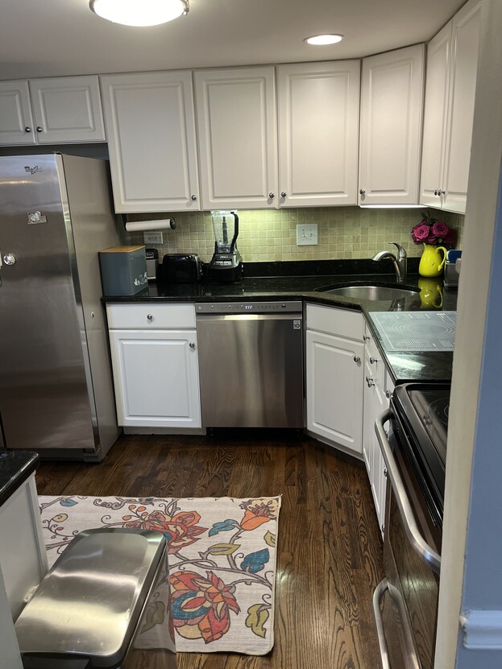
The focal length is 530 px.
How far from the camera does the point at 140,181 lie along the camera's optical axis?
10.1 feet

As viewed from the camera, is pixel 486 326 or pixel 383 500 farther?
pixel 383 500

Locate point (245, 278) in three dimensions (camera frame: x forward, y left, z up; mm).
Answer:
(3455, 37, 370)

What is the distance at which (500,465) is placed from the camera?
671 millimetres

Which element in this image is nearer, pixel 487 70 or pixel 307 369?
pixel 487 70

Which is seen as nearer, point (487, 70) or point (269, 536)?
point (487, 70)

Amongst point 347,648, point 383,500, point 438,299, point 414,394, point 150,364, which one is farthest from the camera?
point 150,364

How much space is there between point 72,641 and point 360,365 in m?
1.87

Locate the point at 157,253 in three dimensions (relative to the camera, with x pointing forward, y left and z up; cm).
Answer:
(343, 61, 53)

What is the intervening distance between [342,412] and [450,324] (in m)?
0.87

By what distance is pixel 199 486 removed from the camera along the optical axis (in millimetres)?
2745

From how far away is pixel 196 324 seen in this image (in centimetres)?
301

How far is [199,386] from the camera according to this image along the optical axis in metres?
3.11

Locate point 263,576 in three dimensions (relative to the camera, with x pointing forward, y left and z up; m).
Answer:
(2.08, -0.05, -0.96)

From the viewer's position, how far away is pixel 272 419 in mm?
3106

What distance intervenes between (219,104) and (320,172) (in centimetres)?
68

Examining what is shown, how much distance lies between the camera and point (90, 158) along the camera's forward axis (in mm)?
2939

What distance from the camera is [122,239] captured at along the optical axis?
3.43 m

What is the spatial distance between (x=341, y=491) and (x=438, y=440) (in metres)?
1.58

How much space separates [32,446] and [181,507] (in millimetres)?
1037

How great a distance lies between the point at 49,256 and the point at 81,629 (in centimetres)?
200

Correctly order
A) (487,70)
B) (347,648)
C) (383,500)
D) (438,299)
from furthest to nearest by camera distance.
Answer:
(438,299)
(383,500)
(347,648)
(487,70)

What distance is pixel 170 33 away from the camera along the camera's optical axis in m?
2.29
